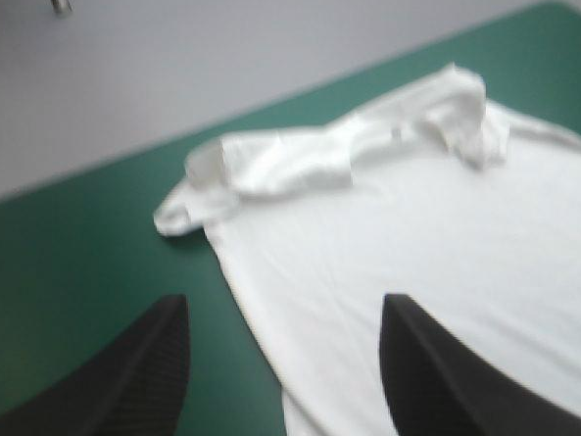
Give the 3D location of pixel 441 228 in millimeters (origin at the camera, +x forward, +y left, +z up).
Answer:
(582, -179, -13)

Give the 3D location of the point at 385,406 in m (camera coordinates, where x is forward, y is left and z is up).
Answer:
(0.474, -0.090, -0.179)

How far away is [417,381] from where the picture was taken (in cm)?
9.4

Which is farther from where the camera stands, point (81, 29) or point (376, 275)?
point (81, 29)

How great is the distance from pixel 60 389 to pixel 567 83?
809 mm

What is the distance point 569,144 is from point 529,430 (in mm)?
675

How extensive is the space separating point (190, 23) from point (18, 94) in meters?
0.71

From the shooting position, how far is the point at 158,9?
202.5cm

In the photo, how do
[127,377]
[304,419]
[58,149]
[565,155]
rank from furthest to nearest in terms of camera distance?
[58,149] > [565,155] > [304,419] > [127,377]

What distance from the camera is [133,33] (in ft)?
6.35

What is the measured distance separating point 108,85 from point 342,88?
1303 mm

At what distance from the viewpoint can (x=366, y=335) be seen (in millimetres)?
513

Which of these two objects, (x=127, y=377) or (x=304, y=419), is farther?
(x=304, y=419)

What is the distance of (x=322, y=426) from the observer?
0.47 m

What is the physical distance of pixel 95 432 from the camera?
0.07m

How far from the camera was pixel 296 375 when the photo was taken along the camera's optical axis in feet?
1.62

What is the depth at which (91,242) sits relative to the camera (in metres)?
0.59

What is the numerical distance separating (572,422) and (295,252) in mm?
505

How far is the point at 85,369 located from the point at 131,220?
0.55 meters

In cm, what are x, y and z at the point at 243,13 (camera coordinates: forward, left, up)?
(197.7, 19.4, 84.7)

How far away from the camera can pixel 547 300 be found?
0.53 metres

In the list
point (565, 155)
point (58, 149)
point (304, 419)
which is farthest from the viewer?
point (58, 149)

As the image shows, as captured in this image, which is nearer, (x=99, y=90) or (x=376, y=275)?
(x=376, y=275)
